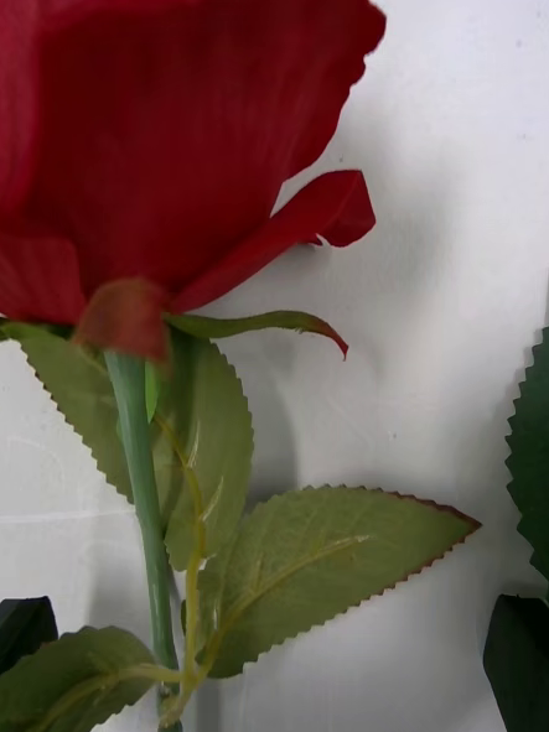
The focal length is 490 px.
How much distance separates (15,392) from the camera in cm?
11.9

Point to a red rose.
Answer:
(141, 136)

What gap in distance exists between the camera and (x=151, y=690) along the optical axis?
0.371 ft

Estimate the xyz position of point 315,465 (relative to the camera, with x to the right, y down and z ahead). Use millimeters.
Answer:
(9, 22, 108)

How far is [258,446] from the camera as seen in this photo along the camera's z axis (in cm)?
11.0

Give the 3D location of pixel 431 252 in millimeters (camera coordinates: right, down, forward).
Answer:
(34, -25, 105)

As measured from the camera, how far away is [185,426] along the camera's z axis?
103 millimetres

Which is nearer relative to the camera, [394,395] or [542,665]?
[542,665]

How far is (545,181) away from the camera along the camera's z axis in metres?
0.102

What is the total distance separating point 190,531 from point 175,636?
0.030 metres

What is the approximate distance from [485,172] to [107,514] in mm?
115

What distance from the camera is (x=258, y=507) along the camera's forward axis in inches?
3.91

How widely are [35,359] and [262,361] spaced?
0.168 feet

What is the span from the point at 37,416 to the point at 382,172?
9.9cm

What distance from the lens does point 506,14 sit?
10.3 centimetres

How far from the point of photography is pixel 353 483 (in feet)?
0.351

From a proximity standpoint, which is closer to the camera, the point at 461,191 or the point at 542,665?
the point at 542,665
